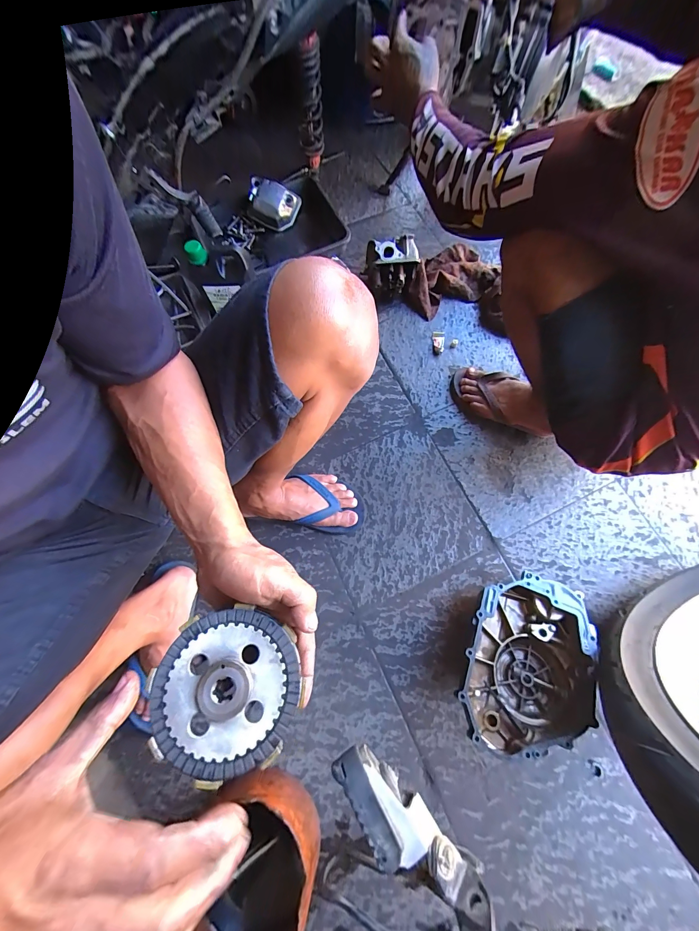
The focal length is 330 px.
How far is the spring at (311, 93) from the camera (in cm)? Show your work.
Edges: (307, 35), (313, 173)
Physical size ~ 32.6 cm
Size in pixels = sqrt((313 - 307)**2 + (173 - 35)**2) = 138 px
Depth = focal length * physical size / size in pixels = 330 * 32.6 / 138 = 78.0 cm
